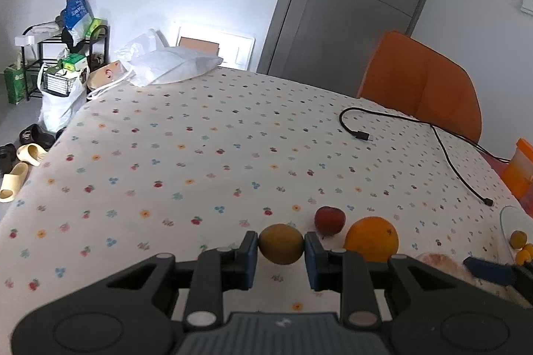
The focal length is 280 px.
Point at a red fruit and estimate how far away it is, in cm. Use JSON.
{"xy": [330, 220], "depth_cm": 20.6}
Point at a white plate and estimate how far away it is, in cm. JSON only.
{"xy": [513, 218], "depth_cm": 28.4}
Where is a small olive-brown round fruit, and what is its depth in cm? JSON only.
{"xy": [515, 242], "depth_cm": 26.7}
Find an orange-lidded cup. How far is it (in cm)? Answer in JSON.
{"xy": [515, 173], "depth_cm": 43.4}
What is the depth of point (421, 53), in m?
0.70
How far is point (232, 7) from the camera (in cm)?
137.8
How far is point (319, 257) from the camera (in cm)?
10.7
